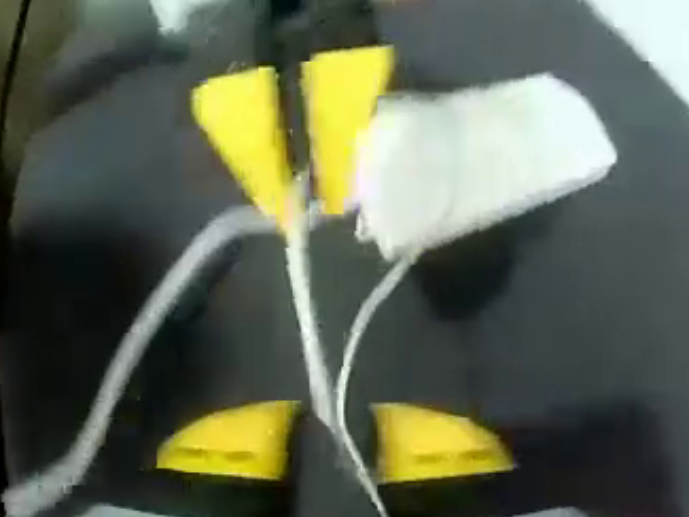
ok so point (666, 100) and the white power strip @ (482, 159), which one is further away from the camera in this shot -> Point (666, 100)
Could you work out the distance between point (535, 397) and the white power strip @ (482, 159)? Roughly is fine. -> 6 in
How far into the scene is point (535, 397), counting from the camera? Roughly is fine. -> 9 in
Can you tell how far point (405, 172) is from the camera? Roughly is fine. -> 11 in
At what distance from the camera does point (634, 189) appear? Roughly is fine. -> 13 in
